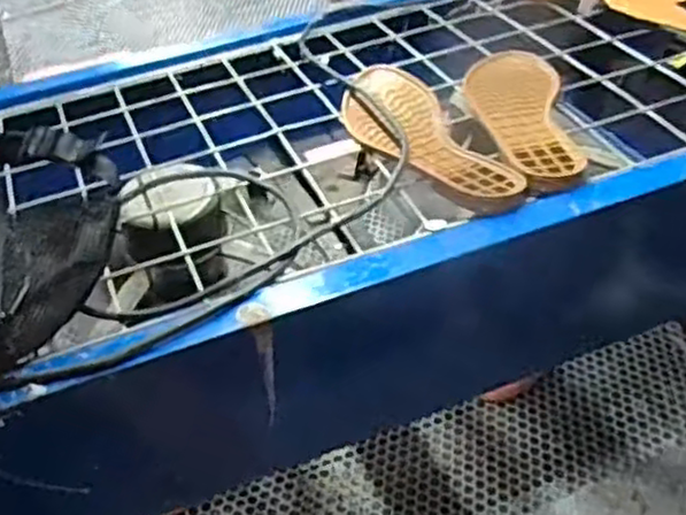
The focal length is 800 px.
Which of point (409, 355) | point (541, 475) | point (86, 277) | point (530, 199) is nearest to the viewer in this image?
point (86, 277)

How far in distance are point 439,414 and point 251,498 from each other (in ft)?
0.87

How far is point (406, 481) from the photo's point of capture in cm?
96.3

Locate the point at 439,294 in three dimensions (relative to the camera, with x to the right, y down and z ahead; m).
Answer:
(0.126, 0.049, 1.048)

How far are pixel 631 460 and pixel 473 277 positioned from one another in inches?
11.25

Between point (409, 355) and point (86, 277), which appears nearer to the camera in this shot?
point (86, 277)

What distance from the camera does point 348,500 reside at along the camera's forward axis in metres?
0.94

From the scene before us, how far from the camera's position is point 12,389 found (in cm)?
53.8

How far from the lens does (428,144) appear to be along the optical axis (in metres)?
0.75

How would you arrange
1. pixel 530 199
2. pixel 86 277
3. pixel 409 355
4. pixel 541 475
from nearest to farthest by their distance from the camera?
pixel 86 277 → pixel 530 199 → pixel 541 475 → pixel 409 355

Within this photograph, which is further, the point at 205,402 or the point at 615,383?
the point at 615,383

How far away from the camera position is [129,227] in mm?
755

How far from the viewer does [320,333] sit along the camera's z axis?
101.9cm

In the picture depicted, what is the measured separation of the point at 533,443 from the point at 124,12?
1.87 m

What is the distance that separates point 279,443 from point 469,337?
28.2 cm

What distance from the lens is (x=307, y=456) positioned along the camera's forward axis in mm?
1020

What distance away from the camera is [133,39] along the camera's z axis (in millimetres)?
2219

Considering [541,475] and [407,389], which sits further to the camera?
[407,389]

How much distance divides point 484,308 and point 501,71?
33.5cm

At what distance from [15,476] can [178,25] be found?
184.8 cm

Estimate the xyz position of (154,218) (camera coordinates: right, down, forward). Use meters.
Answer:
(-0.180, -0.037, 0.756)

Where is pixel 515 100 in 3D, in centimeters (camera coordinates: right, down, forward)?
(17.1, -15.6, 80.2)

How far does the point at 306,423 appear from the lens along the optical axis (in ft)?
3.36
